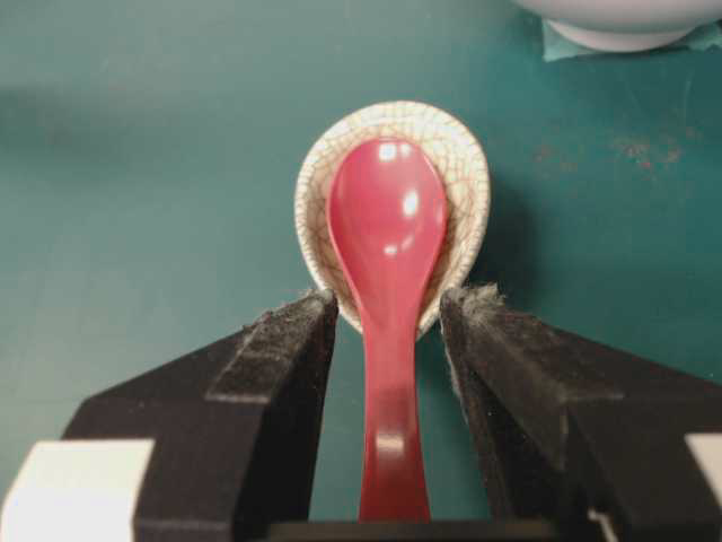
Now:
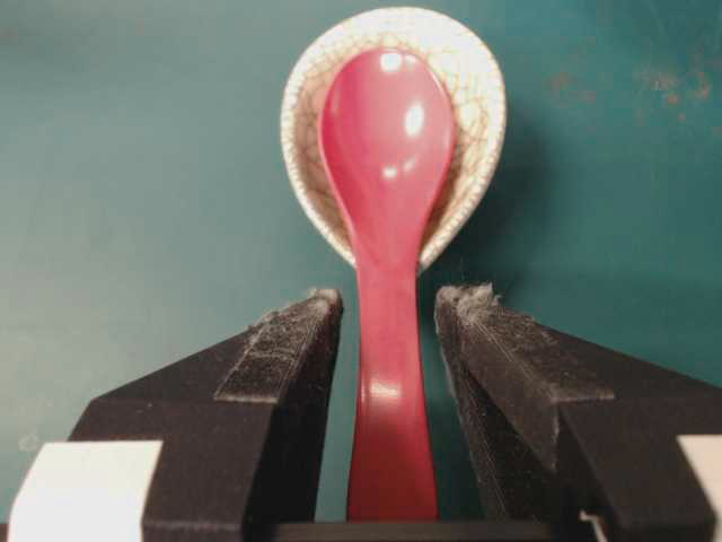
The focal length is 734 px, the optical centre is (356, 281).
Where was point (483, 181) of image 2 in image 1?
[472, 253]
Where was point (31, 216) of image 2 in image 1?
[81, 302]
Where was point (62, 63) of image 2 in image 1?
[104, 165]
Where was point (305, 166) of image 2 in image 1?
[317, 247]
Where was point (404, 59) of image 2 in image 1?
[400, 147]
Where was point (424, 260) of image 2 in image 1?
[423, 325]
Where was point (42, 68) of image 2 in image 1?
[87, 170]
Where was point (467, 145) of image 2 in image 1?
[459, 219]
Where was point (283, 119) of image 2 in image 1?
[296, 206]
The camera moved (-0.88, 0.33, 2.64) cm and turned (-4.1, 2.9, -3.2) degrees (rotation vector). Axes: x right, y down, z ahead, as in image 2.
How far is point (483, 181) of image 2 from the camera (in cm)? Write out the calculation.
In image 1: (472, 253)
Lens distortion: small
With the camera's turn undone = (472, 253) rotated by (4.1, -2.9, 3.2) degrees = (438, 206)
Shift in x = 438 - 483 = -45 px
Pixels from centre = 438 - 356 = 82 px
Depth = (focal length · move right - pixels from centre · move ahead) / shift = (734 · (-0.88) - 82 · 2.64) / (-45) = (-645.92 - 216.48) / (-45) = -862.4 / (-45) = 19.2 cm
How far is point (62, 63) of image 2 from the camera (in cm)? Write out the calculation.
In image 1: (104, 165)
Lens distortion: small
With the camera's turn undone = (104, 165) rotated by (4.1, -2.9, 3.2) degrees = (66, 92)
Shift in y = 92 - 63 = 29 px
Pixels from centre = 92 - 281 = -189 px
Depth = (focal length · move down - pixels from centre · move ahead) / shift = (734 · 0.33 - (-189) · 2.64) / 29 = (242.22 - (-498.96)) / 29 = 741.18 / 29 = 25.6 cm
